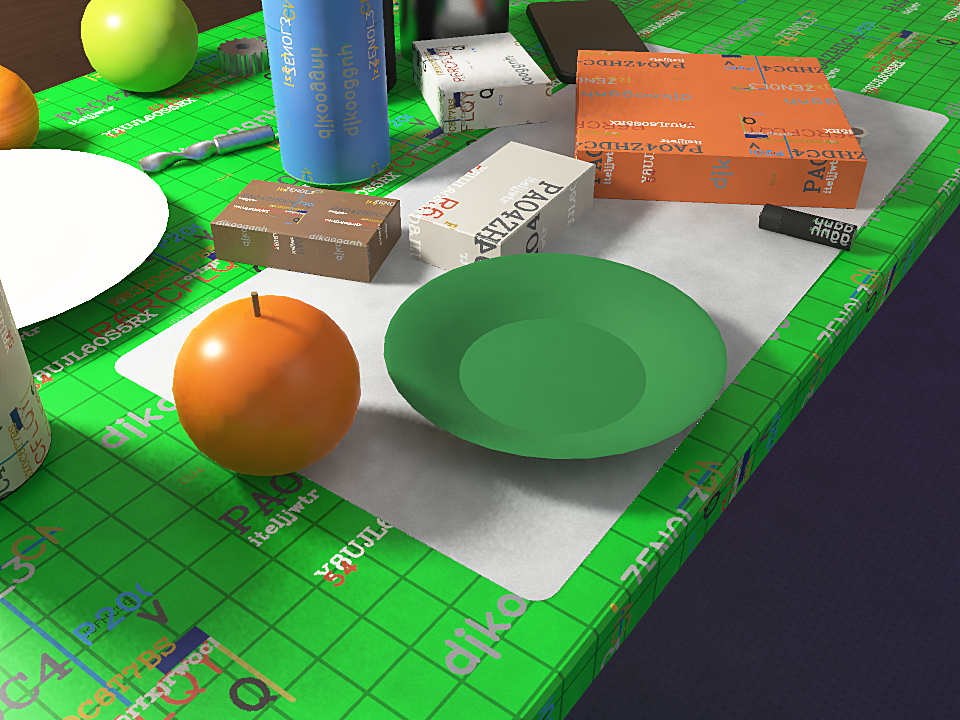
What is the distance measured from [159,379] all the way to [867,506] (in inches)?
48.03

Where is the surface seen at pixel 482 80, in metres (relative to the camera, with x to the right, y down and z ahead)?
(0.002, -0.181, 0.663)

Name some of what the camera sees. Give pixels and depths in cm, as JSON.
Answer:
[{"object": "battery", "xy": [807, 227], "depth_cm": 55.1}, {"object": "gear", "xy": [243, 56], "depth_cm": 73.2}]

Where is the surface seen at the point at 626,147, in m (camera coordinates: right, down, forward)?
(0.083, -0.121, 0.580)

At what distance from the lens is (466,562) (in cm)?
37.7

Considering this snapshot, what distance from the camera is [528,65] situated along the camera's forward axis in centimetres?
68.3

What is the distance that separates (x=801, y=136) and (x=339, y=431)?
1.146 ft

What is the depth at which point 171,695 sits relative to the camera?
1.088 feet

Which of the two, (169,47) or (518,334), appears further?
(169,47)

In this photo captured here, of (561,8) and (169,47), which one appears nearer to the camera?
(169,47)

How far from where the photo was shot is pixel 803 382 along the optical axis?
471mm

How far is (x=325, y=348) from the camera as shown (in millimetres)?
384

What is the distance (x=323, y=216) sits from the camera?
53.3 cm

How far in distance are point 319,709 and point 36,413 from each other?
17.3 cm

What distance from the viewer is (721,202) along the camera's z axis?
1.942 feet

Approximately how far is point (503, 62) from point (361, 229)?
0.740 ft

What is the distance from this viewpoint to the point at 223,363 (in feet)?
1.219

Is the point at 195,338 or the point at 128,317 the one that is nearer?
the point at 195,338
